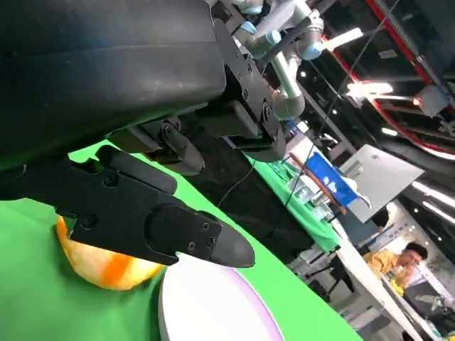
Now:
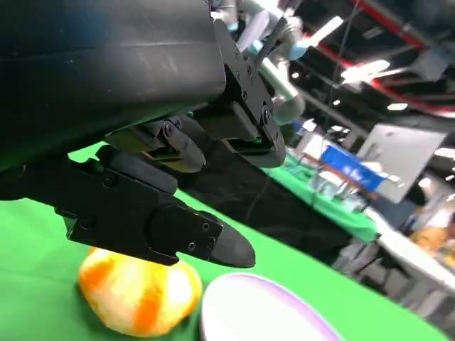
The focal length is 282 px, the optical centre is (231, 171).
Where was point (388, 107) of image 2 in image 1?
[381, 130]
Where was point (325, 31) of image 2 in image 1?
[343, 39]
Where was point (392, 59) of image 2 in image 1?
[398, 85]
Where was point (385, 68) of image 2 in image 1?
[389, 92]
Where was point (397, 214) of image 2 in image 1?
[360, 232]
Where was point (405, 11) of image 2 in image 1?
[423, 43]
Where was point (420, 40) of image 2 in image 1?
[428, 74]
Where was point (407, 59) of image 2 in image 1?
[411, 89]
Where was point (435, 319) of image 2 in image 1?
[364, 332]
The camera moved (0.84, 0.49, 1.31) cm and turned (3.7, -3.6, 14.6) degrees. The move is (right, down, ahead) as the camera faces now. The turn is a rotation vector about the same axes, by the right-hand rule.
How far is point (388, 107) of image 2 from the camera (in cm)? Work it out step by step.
Same point in image 1: (381, 130)
Lens distortion: small
Without the rotation = (381, 130) rotated by (-3.7, 3.6, -14.6) degrees = (389, 108)
Shift in x = 389 - 388 = 1 px, too small to triangulate
Depth ≈ 583.1 cm
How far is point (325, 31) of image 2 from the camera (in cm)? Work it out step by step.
Same point in image 1: (343, 39)
Lens distortion: small
Without the rotation = (343, 39) rotated by (-3.7, 3.6, -14.6) degrees = (325, 32)
Shift in y = 32 - 31 = 1 px, too small to triangulate
Depth ≈ 502.5 cm
